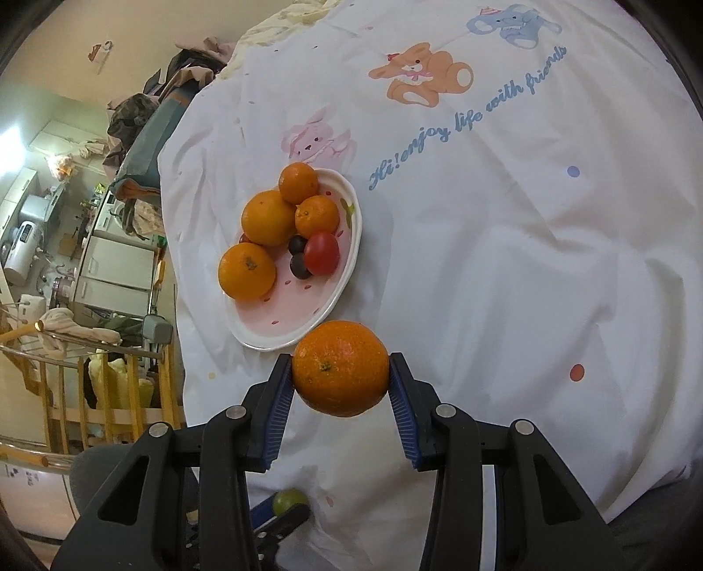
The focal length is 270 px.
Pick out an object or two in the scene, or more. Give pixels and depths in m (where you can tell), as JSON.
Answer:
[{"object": "wooden rail", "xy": [88, 382]}, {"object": "pink plate", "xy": [303, 321]}, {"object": "white printed sheet", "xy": [505, 246], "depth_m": 0.156}, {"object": "red tomato", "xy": [322, 254], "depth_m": 0.234}]

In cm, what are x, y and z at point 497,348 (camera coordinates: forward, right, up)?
(14.3, 9.4, -3.4)

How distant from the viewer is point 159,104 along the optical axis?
1.965 feet

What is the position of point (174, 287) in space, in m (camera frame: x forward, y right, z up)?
(1.825, -1.298, 0.035)

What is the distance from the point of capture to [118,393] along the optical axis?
123.2 centimetres

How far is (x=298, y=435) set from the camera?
0.219m

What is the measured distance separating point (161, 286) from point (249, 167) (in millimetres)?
2246

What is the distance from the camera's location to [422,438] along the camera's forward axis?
68 mm

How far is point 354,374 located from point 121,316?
2534 mm

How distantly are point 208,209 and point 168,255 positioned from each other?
217.8 cm

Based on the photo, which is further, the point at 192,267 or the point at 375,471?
the point at 192,267

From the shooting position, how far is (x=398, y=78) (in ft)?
0.766

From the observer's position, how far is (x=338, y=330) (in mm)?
112

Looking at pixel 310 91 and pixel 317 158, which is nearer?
pixel 317 158

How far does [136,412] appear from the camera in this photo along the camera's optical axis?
44.99 inches

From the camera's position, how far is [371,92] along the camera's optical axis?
0.831 feet

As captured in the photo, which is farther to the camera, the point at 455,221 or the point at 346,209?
the point at 346,209

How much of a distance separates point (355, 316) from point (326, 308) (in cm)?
2.8
